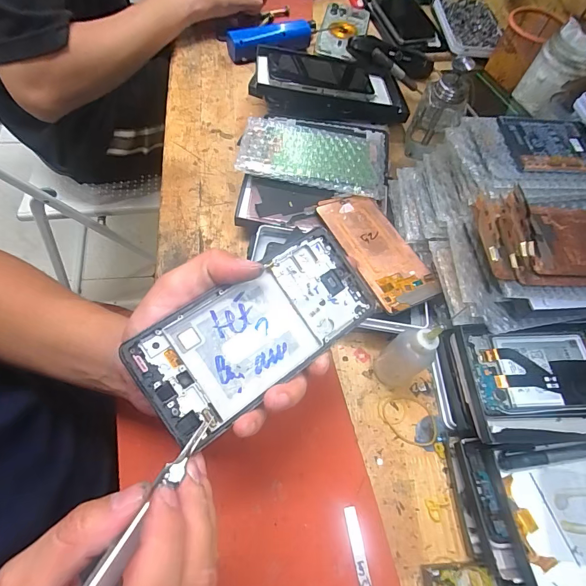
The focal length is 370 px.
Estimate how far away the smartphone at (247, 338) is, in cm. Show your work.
Edges: (150, 405), (355, 269)
Physical size parallel to the image plane: about 15.9 cm
Size in pixels = sqrt((355 - 150)^2 + (405 - 269)^2) = 246 px
Distance from the camera = focal length * physical size / size in pixels = 370 * 15.9 / 246 = 23.9 cm
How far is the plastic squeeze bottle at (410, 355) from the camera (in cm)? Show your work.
Edges: (384, 385), (439, 330)
Physical size parallel to the image plane: about 6.9 cm
Size in pixels = sqrt((439 - 384)^2 + (385 - 330)^2) = 78 px
Distance from the camera = focal length * physical size / size in pixels = 370 * 6.9 / 78 = 32.7 cm
